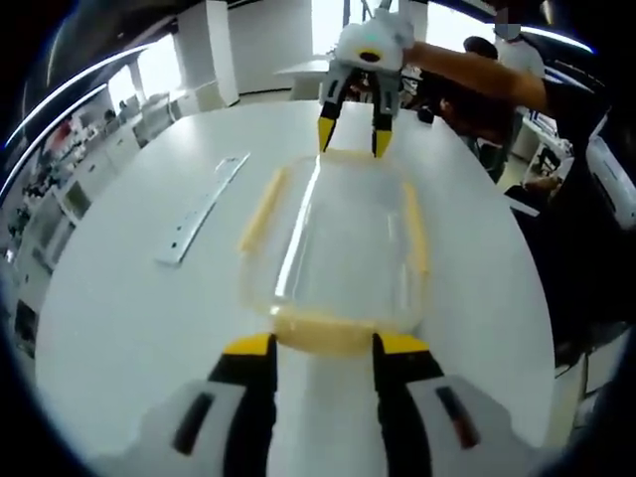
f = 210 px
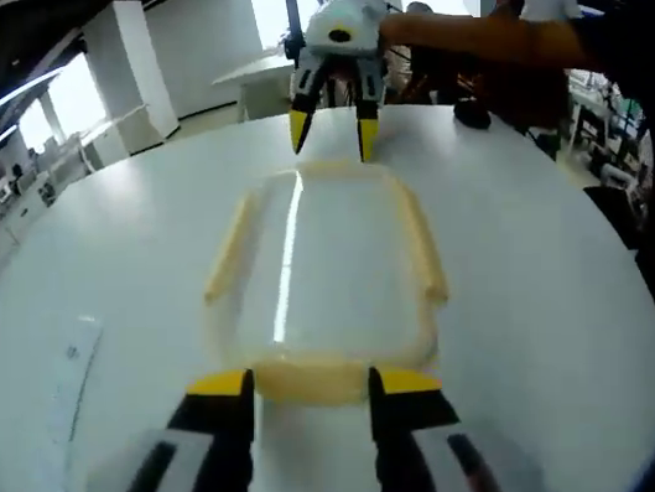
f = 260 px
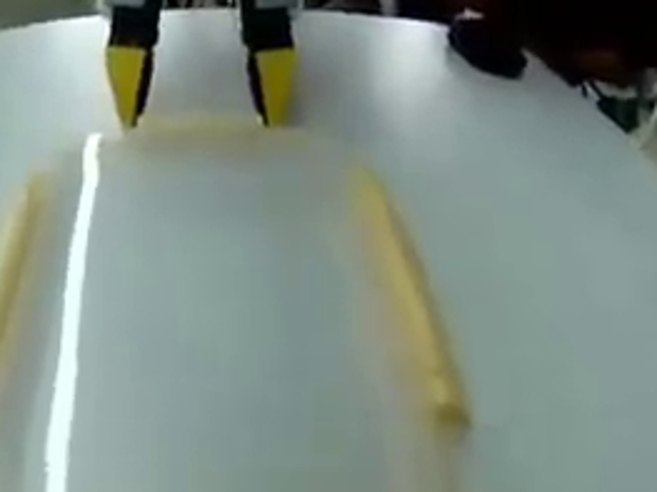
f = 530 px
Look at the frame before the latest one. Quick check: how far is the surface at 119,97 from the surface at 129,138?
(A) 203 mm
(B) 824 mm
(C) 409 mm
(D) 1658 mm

(B) 824 mm

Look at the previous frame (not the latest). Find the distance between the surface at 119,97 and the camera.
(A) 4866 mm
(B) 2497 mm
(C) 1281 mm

(B) 2497 mm

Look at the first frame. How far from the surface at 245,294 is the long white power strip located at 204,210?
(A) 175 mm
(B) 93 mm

(A) 175 mm

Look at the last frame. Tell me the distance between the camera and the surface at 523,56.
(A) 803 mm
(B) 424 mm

(B) 424 mm

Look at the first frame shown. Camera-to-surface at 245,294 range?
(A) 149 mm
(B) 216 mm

(B) 216 mm

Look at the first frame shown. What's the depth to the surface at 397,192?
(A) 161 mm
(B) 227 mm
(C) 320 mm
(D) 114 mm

(C) 320 mm

